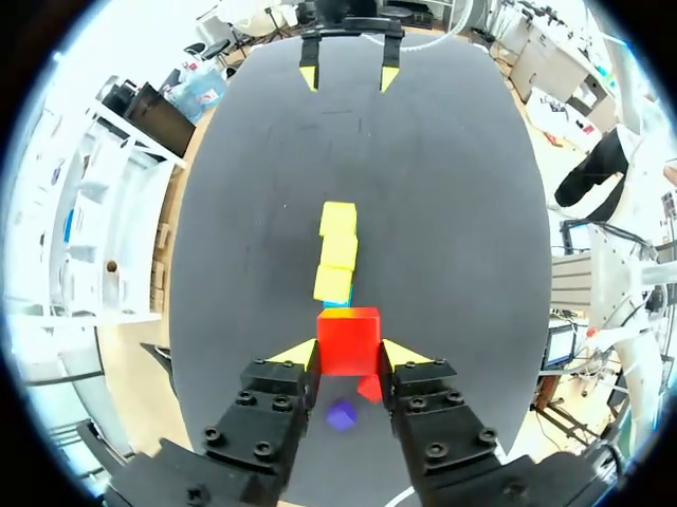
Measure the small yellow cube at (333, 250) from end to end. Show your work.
Actual size: about 3.3 cm
Edges: (321, 249), (356, 253)
Size in the image = sqrt((356 - 321)^2 + (253 - 249)^2) = 35 px
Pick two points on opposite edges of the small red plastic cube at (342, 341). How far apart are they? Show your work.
Actual size: about 3.0 cm
Edges: (317, 341), (380, 341)
Size in the image = 380 - 317 = 63 px
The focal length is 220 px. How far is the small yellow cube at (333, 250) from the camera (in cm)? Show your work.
Distance = focal length * actual size / size in the image = 220 * 3.3 / 35 = 20.7 cm
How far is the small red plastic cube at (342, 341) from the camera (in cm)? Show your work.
Distance = focal length * actual size / size in the image = 220 * 3.0 / 63 = 10.5 cm
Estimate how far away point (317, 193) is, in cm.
31.1
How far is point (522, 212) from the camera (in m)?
0.28
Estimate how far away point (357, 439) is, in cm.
26.2
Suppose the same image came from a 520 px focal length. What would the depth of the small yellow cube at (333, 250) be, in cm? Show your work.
Distance = focal length * actual size / size in the image = 520 * 3.3 / 35 = 49.0 cm
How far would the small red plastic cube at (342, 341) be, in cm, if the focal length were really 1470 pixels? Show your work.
Distance = focal length * actual size / size in the image = 1470 * 3.0 / 63 = 70.0 cm
